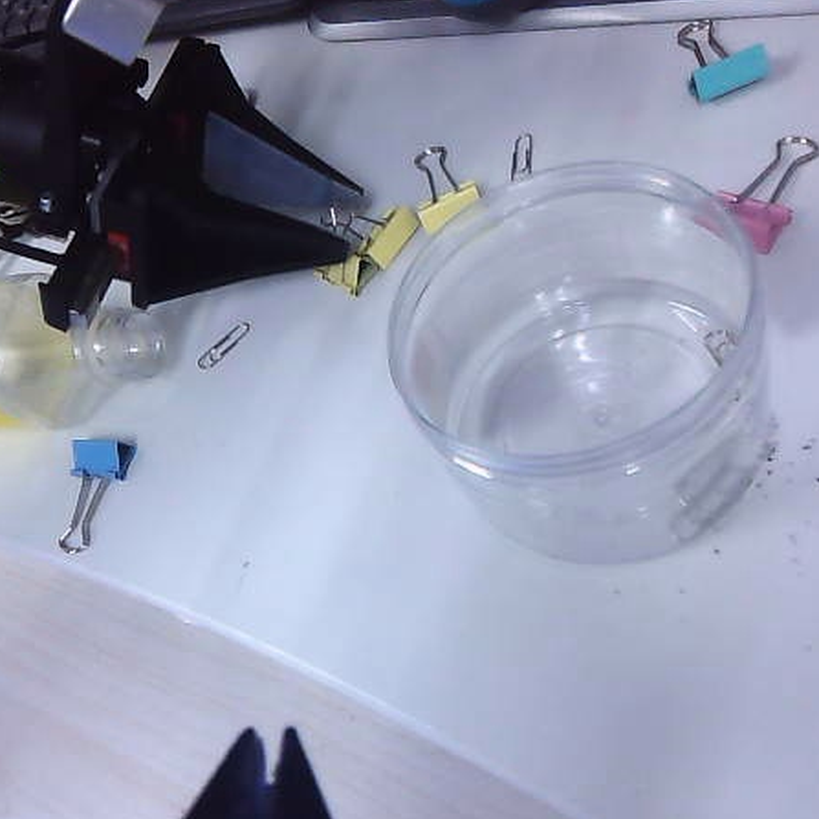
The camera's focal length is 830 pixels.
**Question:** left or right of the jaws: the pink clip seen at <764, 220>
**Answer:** Right.

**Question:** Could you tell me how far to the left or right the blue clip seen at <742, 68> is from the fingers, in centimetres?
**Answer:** 14.6 centimetres to the right.

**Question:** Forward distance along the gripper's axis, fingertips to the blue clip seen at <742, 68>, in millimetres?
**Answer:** 268 millimetres.

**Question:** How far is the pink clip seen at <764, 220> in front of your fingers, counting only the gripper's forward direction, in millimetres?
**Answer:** 210 millimetres.

